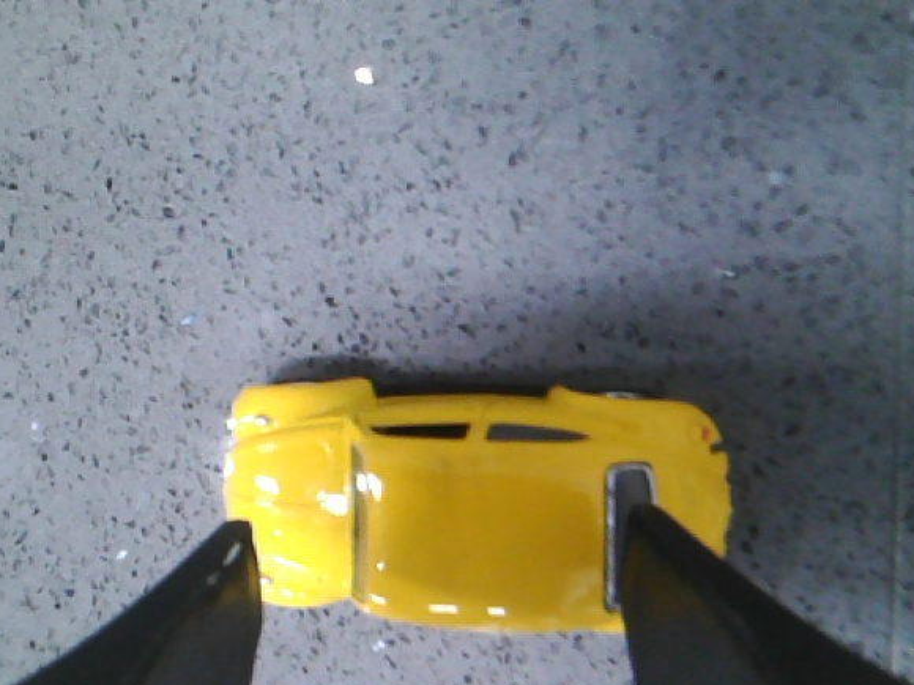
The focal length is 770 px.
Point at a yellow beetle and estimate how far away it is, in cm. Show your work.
Position in the image: (453, 510)
Edge pixels: (226, 496), (728, 516)
Apparent size = √((728 − 226)² + (516 − 496)²) = 502 px
Real size ≈ 10.1 cm
Depth = focal length × real size / apparent size = 770 × 10.1 / 502 = 15.5 cm
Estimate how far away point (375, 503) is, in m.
0.148
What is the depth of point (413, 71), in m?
0.172
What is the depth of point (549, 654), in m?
0.177
